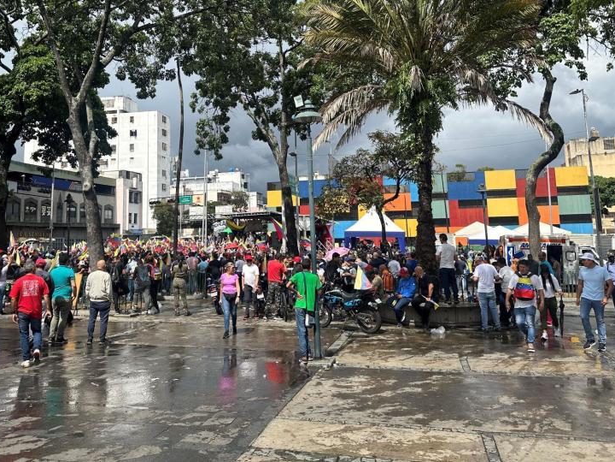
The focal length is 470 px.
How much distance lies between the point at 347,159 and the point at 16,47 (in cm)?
1789

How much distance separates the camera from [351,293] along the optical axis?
1138 centimetres

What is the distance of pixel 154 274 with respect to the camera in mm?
14340

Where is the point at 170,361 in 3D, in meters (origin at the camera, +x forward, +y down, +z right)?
(7.96, 2.26, -2.39)

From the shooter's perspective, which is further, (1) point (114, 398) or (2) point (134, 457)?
(1) point (114, 398)

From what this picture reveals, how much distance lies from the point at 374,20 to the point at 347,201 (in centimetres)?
1595

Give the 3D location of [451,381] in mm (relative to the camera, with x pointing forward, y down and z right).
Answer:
(6676, 2104, 2008)

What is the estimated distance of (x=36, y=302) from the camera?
304 inches

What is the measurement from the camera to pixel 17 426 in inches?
191

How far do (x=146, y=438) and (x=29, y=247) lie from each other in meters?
22.3

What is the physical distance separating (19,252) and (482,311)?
18099 mm

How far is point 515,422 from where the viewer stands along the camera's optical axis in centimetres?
508

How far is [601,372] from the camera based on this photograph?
716cm

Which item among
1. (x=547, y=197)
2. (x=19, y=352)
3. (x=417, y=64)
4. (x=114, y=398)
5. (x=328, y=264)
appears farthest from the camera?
(x=547, y=197)

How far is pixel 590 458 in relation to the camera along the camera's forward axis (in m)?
4.24

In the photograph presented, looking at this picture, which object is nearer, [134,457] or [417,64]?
[134,457]

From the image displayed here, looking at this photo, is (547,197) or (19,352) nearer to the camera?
(19,352)

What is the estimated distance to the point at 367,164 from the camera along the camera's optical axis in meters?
25.6

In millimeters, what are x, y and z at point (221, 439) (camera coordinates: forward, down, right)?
(4568, 2061, -854)

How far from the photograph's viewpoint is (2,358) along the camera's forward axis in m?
8.22

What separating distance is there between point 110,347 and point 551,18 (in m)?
12.7

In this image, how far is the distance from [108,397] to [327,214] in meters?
23.8

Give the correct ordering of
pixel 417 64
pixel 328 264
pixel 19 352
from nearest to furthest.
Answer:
1. pixel 19 352
2. pixel 417 64
3. pixel 328 264
